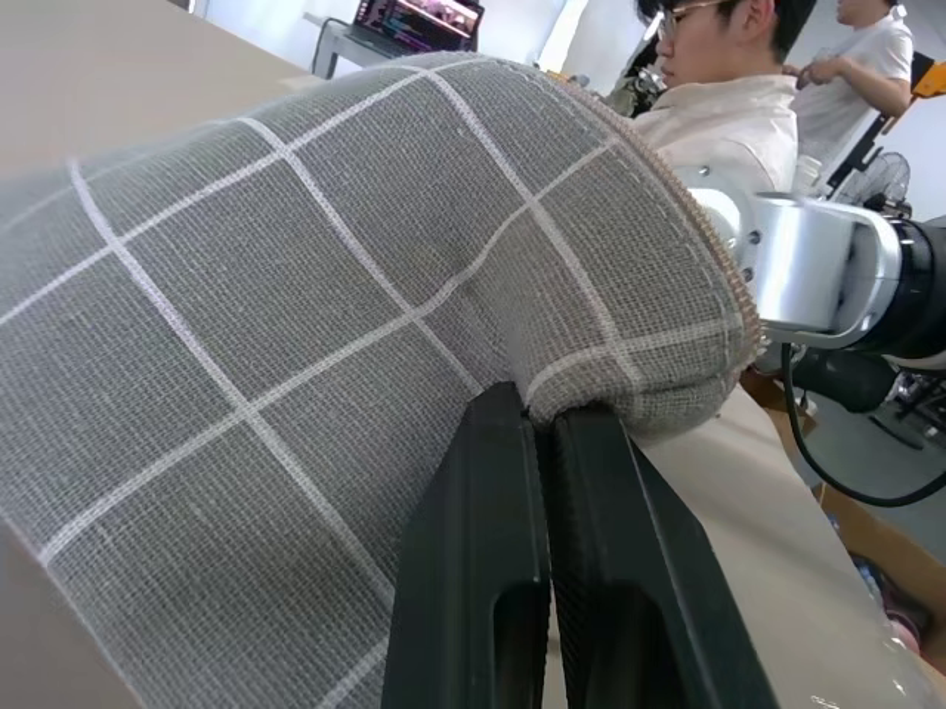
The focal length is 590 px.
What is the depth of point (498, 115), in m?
0.110
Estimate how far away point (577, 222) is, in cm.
9.8
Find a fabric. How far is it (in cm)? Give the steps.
Position in the image: (260, 309)
Edges: (39, 558), (625, 125)
Size in the image = sqrt((625 - 39)^2 + (558 - 125)^2) = 729 px
Real size ≈ 11.3 cm
Depth = focal length * real size / size in the image = 590 * 11.3 / 729 = 9.1 cm
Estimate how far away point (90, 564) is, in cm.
8.0
